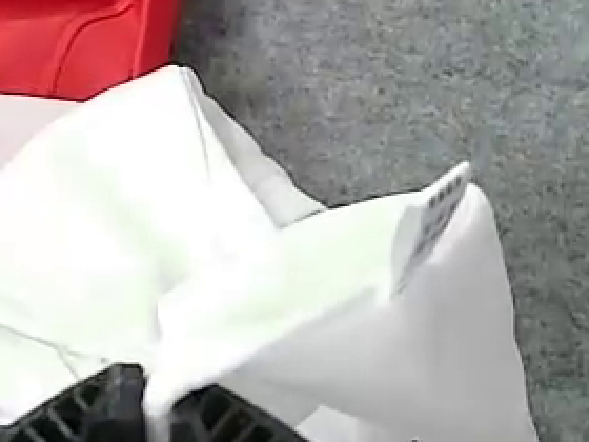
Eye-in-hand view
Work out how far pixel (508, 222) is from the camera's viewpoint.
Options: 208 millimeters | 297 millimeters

297 millimeters

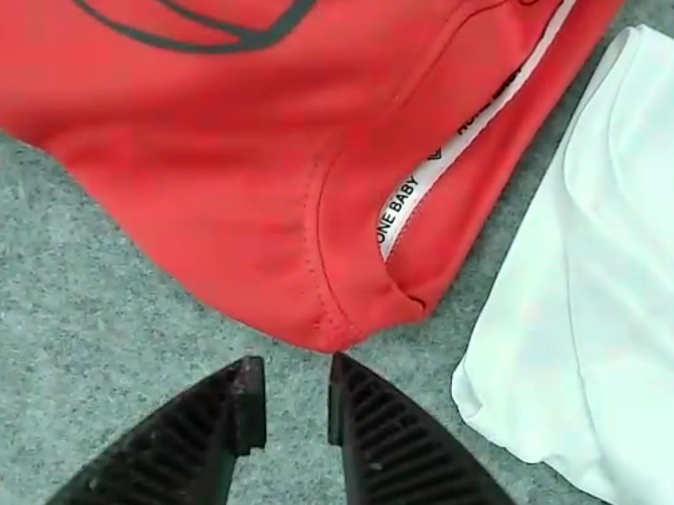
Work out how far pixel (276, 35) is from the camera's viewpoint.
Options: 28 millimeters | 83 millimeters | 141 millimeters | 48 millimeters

141 millimeters

